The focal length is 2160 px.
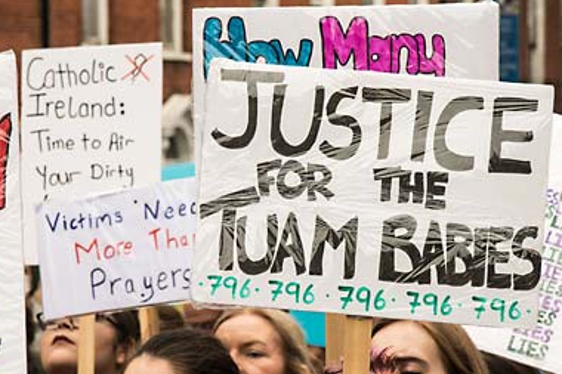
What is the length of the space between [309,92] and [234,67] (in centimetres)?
21

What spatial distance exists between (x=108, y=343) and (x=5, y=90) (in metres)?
1.78

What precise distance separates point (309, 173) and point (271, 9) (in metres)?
1.59

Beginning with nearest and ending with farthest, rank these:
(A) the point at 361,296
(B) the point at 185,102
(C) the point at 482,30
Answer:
(A) the point at 361,296 → (C) the point at 482,30 → (B) the point at 185,102

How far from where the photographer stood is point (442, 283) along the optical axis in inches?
218

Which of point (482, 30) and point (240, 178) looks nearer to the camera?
point (240, 178)

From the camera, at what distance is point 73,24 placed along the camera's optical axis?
27369mm

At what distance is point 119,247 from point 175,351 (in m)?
1.38

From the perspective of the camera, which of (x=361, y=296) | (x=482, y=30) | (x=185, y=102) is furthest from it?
(x=185, y=102)

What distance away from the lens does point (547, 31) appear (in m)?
46.6

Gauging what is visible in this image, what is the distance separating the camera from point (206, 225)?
218 inches

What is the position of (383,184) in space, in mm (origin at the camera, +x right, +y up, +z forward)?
(264, 8, 5557)

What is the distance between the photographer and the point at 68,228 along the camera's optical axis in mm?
7678

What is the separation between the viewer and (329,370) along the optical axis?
18.2 feet

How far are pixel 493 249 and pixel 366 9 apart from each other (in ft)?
5.01

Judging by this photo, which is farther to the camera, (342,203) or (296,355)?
(296,355)

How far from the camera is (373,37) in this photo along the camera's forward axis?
22.6 feet

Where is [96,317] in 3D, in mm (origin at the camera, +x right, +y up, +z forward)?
(-662, -468, 7752)

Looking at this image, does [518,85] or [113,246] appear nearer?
[518,85]

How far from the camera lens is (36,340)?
995 centimetres

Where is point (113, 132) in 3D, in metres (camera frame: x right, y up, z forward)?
(-0.68, 0.22, 8.72)

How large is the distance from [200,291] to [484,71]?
62.6 inches

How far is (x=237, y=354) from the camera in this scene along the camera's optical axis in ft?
24.0
